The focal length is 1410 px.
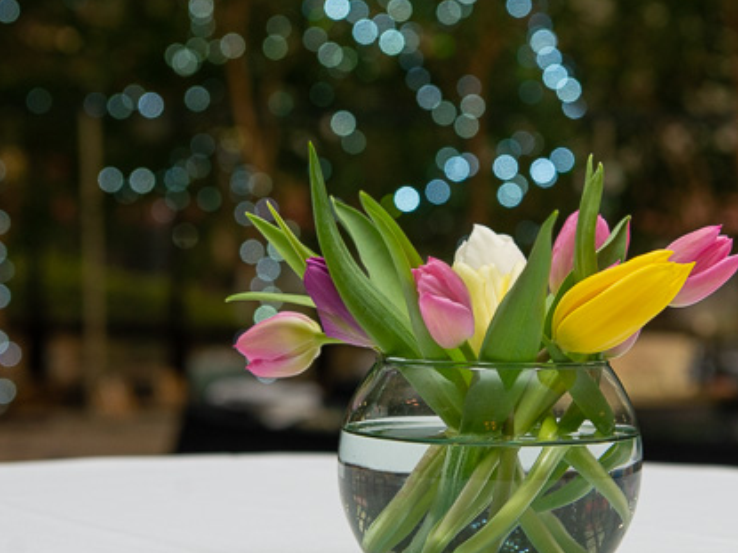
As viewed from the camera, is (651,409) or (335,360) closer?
(651,409)

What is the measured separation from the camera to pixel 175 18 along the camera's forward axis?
735 cm

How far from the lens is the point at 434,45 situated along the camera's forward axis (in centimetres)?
693

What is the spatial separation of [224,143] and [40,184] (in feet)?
3.35

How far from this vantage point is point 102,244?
7720 millimetres

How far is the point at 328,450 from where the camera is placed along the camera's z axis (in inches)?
93.9

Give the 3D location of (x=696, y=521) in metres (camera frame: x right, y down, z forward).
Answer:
(0.26, 0.20, 1.11)

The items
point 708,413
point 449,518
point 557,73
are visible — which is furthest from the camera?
point 557,73

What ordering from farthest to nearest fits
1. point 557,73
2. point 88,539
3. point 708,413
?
point 557,73, point 708,413, point 88,539

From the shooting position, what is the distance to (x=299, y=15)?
723 cm

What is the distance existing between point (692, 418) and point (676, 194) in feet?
16.2

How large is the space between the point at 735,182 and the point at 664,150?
43 centimetres

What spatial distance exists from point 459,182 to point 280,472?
19.1ft

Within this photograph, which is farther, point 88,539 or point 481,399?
point 88,539

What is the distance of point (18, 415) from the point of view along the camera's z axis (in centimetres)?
686

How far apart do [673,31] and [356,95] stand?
69.2 inches

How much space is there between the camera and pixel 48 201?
757 centimetres

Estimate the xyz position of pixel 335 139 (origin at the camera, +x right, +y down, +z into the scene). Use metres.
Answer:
(-0.18, -0.74, 7.55)

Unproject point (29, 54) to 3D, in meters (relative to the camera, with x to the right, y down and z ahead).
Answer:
(-1.77, -1.16, 7.40)

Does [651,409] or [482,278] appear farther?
[651,409]

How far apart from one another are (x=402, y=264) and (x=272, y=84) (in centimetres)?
684

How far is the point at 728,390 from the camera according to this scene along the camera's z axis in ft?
12.4

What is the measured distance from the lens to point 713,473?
1.40 m
